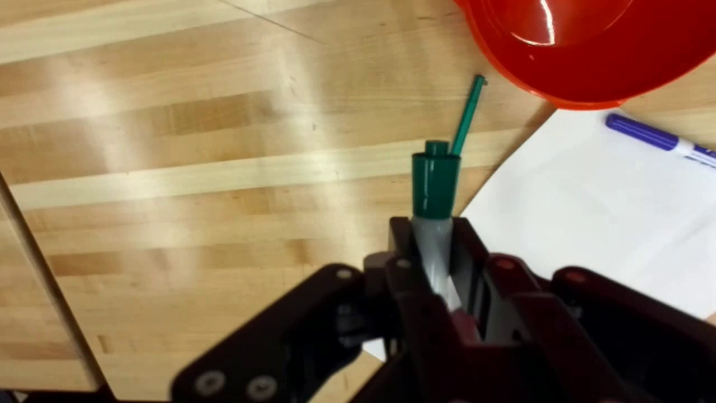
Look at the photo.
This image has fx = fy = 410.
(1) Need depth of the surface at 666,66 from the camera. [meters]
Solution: Its depth is about 0.207m.
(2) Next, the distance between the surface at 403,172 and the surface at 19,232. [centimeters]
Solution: Estimated: 39.1cm.
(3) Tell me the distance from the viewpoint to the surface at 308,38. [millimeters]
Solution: 298mm or so.
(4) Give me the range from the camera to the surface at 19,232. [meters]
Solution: Its depth is about 0.414m.
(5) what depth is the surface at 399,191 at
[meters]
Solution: Estimated at 0.334m.
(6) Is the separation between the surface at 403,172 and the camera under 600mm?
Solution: yes
